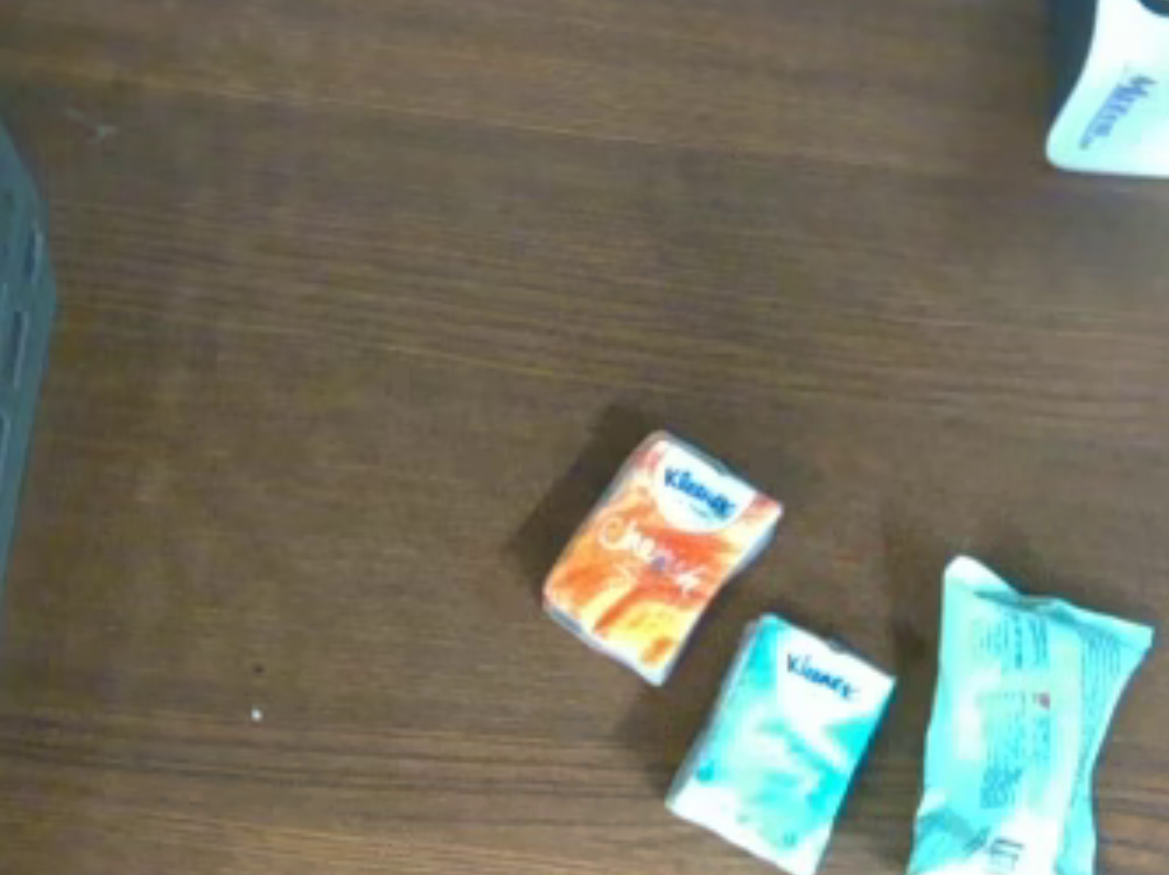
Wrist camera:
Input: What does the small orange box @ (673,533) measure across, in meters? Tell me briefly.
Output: Side to side, the width of the small orange box @ (673,533) is about 0.050 meters.
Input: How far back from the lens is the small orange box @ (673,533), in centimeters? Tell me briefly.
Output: In this image, the depth of the small orange box @ (673,533) is roughly 39.5 centimeters.
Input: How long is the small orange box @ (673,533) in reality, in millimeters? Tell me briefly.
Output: Measured along its longest side, the small orange box @ (673,533) is about 77 millimeters.
